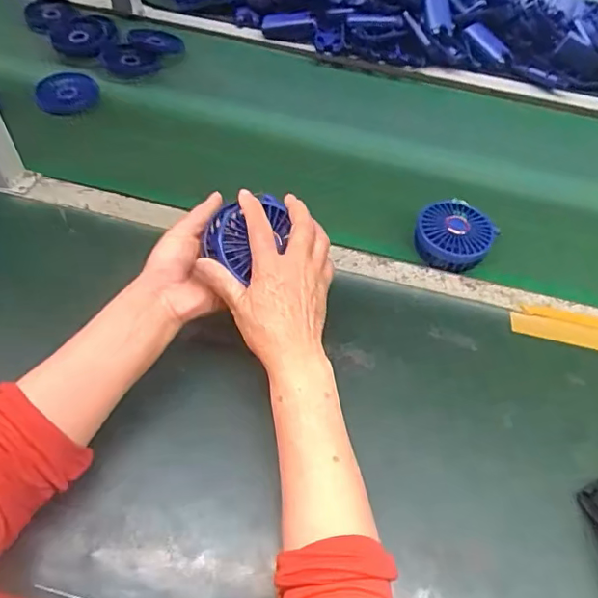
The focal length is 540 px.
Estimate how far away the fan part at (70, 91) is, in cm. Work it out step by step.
Edge pixels: (34, 93), (99, 93)
Real size ≈ 9.7 cm
Apparent size = 99 − 34 = 65 px
Distance = focal length × real size / apparent size = 540 × 9.7 / 65 = 80.6 cm
